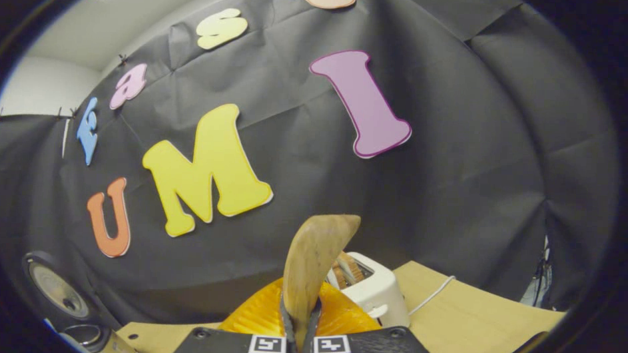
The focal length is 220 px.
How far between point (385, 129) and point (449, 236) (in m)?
0.38

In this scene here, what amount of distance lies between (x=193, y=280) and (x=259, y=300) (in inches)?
22.03

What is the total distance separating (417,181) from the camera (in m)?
0.49

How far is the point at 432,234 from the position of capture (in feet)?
1.65

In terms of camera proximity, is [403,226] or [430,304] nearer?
[430,304]

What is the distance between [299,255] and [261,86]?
54.5cm

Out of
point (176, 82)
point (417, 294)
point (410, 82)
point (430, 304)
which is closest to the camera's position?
point (430, 304)

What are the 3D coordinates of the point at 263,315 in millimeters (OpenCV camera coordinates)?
(-24, 78, 82)

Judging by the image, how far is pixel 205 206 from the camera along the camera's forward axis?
49.7 cm

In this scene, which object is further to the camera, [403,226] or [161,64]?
[161,64]

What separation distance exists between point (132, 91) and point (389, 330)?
1.02 meters

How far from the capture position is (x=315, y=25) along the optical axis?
1.706 feet

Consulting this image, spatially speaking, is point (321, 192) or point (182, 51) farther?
point (182, 51)

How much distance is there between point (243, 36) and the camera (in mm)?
552

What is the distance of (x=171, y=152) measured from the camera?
51.5 cm

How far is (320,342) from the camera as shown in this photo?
0.06 metres

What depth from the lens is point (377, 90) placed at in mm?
480

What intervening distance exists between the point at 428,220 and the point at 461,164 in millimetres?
193

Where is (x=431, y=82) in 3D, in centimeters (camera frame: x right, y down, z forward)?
(33.4, -29.9, 47.4)

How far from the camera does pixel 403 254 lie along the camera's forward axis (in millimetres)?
527

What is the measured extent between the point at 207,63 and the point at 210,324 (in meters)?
0.99

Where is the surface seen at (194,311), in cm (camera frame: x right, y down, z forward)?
(-38.0, 49.3, 46.8)

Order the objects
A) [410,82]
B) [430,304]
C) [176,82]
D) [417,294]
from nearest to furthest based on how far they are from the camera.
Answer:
[430,304] < [417,294] < [410,82] < [176,82]
